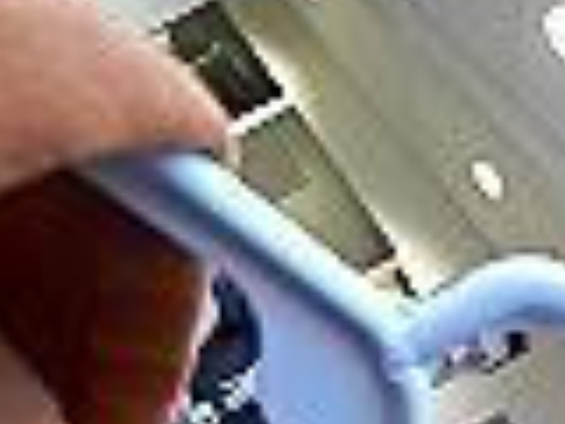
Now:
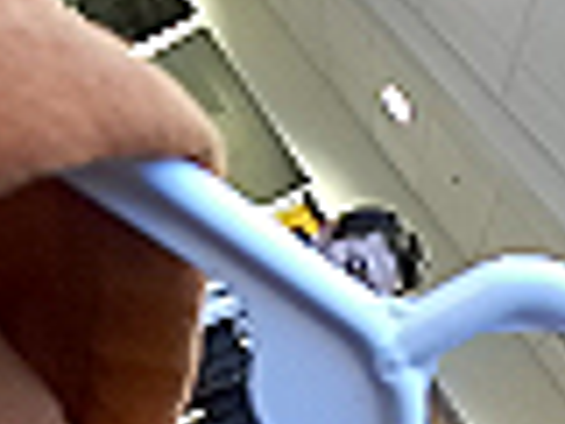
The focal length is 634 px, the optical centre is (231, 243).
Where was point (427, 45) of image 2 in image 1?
[519, 123]
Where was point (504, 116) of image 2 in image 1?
out of view
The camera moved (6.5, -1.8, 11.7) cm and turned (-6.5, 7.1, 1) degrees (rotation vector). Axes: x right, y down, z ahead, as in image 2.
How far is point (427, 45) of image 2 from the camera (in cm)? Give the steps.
In image 1: (519, 123)
Lens distortion: small
Corrected for the turn = (519, 123) rotated by (6.5, -7.1, -1) degrees = (433, 50)
Shift in x = 433 - 427 = 6 px, too small to triangulate
Depth ~ 285.1 cm
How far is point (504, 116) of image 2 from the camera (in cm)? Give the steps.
In image 1: out of view, so can't triangulate
Depth ~ 268.3 cm
